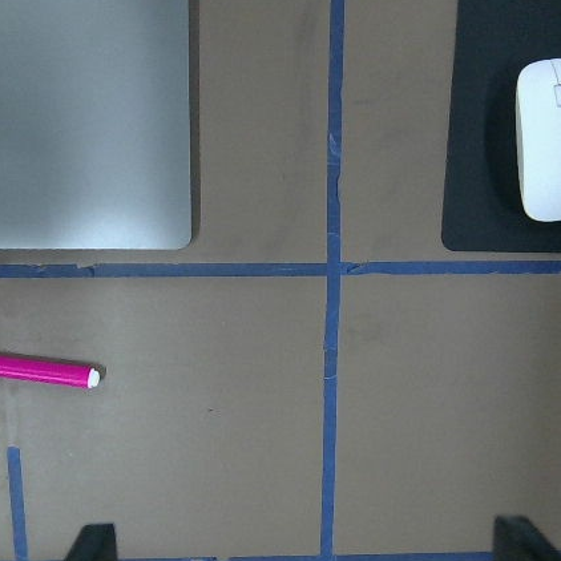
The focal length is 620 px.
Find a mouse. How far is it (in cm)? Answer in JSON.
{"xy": [559, 104], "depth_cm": 42.7}
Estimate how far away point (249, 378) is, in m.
0.48
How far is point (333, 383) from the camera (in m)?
0.48
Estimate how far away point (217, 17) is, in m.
0.43
